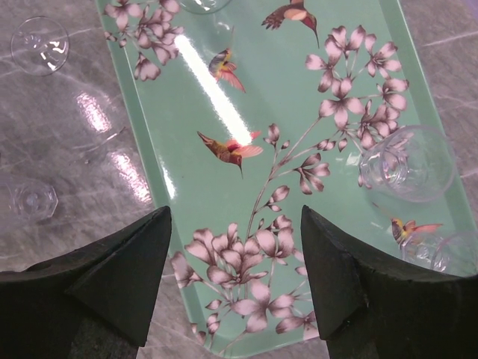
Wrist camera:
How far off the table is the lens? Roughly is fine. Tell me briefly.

The camera is at 32 cm.

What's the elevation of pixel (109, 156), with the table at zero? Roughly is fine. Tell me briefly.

It's 0 cm up.

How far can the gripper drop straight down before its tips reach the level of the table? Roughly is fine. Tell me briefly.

The tips are 17 cm up.

